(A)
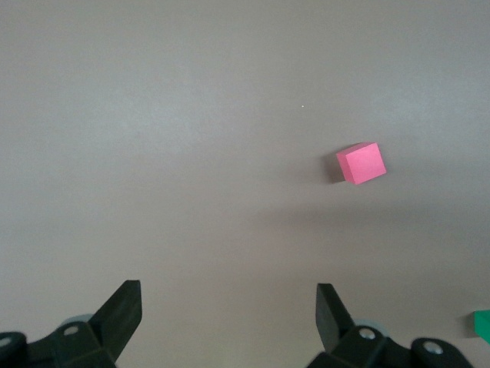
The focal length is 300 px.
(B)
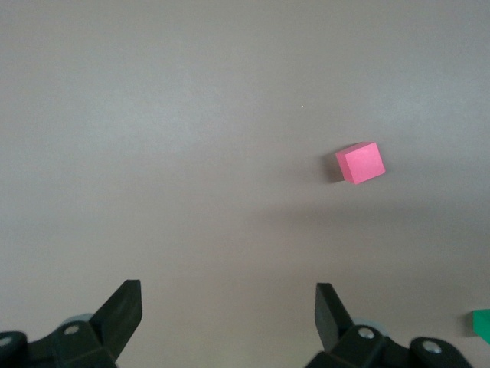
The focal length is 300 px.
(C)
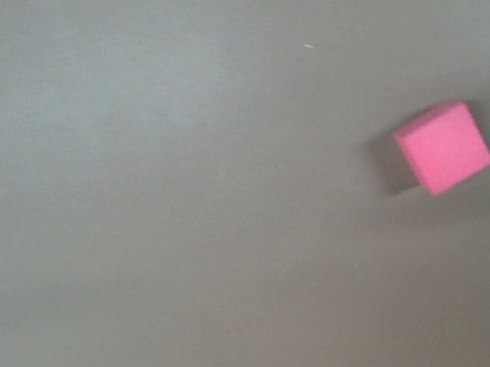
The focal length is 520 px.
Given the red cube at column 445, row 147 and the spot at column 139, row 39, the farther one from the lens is the spot at column 139, row 39.
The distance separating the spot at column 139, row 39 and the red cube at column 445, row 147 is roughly 29.8 centimeters.
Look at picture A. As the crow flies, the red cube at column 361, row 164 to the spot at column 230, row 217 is 27.3 centimeters.
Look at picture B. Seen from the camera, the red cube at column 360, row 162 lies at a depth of 53.4 centimeters.
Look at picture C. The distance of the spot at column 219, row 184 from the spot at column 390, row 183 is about 17.1 centimeters.
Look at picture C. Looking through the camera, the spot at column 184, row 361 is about 57.0 centimeters away.
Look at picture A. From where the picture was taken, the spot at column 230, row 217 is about 61.5 centimeters away.
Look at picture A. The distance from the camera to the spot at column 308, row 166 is 59.6 centimeters.
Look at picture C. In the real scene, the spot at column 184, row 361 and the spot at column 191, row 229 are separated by 15.3 centimeters, point to point.
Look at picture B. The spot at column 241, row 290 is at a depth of 64.1 centimeters.
